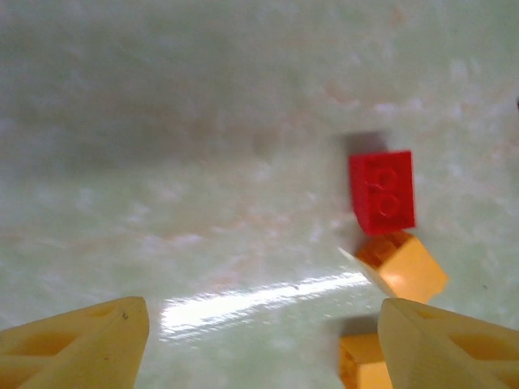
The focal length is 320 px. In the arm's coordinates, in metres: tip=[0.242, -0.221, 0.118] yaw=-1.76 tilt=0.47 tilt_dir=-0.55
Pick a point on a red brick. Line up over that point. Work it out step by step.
Red brick: pixel (382, 193)
Spot straight below the gripper: (233, 229)
Gap right in the image ≈ 0.087 m
Gap up in the image ≈ 0.024 m
Image right, in the arm's axes = (cos(yaw), sin(yaw)) = (cos(-1.76), sin(-1.76)) = (-0.188, -0.982)
Image up, in the arm's axes = (-sin(yaw), cos(yaw)) = (0.982, -0.188)
Move = gap right × image right + gap up × image up = 0.087 × (-0.188, -0.982) + 0.024 × (0.982, -0.188) = (0.007, -0.090) m
Goal = tip + move = (0.242, -0.221) + (0.007, -0.090) = (0.249, -0.311) m
Length of the move = √(0.007² + (-0.090)²) = 0.090 m
Lined up before moving (within 0.02 m)? 0.090 ≥ 0.02, so no
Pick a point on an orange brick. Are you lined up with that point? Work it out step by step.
Orange brick: pixel (404, 264)
Spot straight below the gripper: (233, 229)
Gap right in the image ≈ 0.098 m
Gap up in the image ≈ -0.018 m
Image right, in the arm's axes = (cos(yaw), sin(yaw)) = (cos(-1.76), sin(-1.76)) = (-0.188, -0.982)
Image up, in the arm's axes = (-sin(yaw), cos(yaw)) = (0.982, -0.188)
Move = gap right × image right + gap up × image up = 0.098 × (-0.188, -0.982) + (-0.018) × (0.982, -0.188) = (-0.036, -0.093) m
Goal = tip + move = (0.242, -0.221) + (-0.036, -0.093) = (0.206, -0.314) m
Length of the move = √((-0.036)² + (-0.093)²) = 0.100 m
Lined up (within 0.02 m)? 0.100 ≥ 0.02, so no
